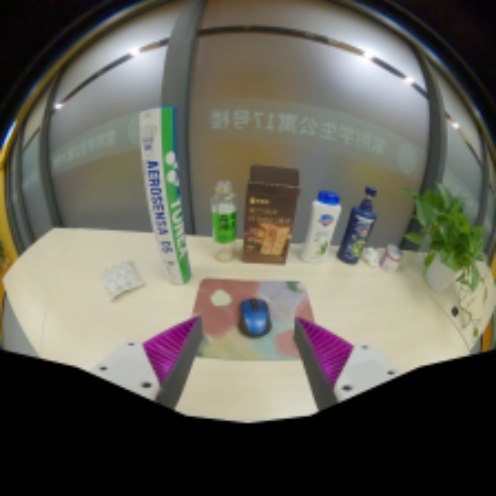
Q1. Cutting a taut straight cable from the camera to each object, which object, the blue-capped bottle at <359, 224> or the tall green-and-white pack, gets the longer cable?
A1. the blue-capped bottle

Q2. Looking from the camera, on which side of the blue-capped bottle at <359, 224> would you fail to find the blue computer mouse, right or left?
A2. right

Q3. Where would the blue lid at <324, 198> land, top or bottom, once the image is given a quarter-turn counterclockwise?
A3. top

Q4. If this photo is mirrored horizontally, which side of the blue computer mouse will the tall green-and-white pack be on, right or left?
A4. right

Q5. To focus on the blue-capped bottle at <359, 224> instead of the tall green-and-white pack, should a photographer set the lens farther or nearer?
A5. farther

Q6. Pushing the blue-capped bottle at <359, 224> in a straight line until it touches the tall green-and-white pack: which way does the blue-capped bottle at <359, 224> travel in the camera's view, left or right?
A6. left

